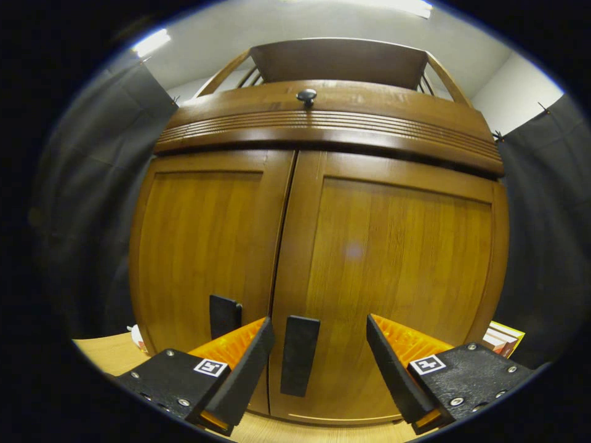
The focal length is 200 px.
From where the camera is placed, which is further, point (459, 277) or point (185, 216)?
point (185, 216)

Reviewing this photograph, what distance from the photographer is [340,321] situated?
186 mm

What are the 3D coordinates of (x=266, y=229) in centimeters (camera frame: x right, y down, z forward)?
(-3.3, 1.0, 22.4)

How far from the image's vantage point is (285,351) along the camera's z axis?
6.71 inches

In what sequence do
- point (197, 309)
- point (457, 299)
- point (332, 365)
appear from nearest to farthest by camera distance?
point (457, 299), point (332, 365), point (197, 309)

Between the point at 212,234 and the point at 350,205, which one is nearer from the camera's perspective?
the point at 350,205

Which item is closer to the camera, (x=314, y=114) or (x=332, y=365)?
(x=332, y=365)

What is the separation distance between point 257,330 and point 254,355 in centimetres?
2.9

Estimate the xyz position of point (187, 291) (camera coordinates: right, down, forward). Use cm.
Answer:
(-15.6, 11.0, 23.3)

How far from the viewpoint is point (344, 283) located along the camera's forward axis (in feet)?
0.634

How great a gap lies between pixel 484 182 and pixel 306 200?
0.234m

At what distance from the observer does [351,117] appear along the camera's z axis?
8.64 inches

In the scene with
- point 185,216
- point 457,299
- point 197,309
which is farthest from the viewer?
point 185,216

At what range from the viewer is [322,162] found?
0.220m

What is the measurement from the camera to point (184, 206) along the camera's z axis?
25.7 cm

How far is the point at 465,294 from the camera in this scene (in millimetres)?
150

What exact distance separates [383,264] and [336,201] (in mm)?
92

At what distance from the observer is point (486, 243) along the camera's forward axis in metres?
0.151

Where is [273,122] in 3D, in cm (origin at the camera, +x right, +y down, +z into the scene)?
(-3.5, -15.7, 24.3)

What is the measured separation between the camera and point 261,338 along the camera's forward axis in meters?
0.117

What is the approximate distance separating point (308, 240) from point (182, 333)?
0.265 m

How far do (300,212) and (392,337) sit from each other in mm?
165

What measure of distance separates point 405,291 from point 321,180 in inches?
6.66
